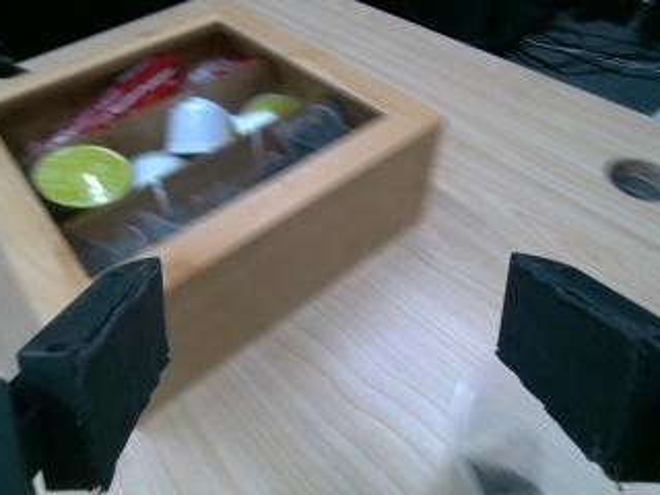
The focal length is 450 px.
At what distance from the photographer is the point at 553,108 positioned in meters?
0.42

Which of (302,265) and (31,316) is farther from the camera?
(31,316)

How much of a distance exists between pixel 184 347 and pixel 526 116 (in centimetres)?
35.3

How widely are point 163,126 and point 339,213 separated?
0.15m

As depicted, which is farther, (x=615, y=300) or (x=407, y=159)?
(x=407, y=159)

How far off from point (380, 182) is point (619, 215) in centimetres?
19.4

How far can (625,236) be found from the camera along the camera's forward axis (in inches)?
12.65

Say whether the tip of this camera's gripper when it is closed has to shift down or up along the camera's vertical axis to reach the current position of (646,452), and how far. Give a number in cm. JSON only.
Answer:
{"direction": "down", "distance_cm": 2.4}

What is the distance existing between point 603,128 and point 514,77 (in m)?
0.10

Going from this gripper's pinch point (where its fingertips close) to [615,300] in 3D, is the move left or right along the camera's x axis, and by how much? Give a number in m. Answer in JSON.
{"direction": "right", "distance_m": 0.046}

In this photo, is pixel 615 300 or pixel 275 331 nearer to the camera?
pixel 615 300

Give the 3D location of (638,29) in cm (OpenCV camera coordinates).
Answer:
(117.3, -83.2, 179.7)

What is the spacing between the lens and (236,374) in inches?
9.81

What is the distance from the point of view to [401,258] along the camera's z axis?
1.001 feet

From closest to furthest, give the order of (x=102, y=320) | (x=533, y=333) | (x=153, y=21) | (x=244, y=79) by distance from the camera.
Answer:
(x=102, y=320) → (x=533, y=333) → (x=244, y=79) → (x=153, y=21)

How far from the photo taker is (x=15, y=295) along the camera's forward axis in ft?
0.92

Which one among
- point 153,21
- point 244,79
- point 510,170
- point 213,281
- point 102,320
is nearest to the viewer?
point 102,320

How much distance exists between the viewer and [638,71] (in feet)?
5.45

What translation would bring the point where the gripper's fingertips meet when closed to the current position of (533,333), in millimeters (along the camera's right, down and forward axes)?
(38, 10, -25)

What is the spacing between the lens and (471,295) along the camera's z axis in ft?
0.94

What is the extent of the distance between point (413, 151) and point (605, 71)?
69.90 inches

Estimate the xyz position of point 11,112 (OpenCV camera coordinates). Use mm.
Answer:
(-219, -93, 290)

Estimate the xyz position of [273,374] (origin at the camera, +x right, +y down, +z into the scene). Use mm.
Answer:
(-32, 71, 250)

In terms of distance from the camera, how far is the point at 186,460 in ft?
0.72

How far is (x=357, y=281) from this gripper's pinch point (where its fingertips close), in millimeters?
181

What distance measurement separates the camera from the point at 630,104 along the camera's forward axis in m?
1.53

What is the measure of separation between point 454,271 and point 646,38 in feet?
6.68
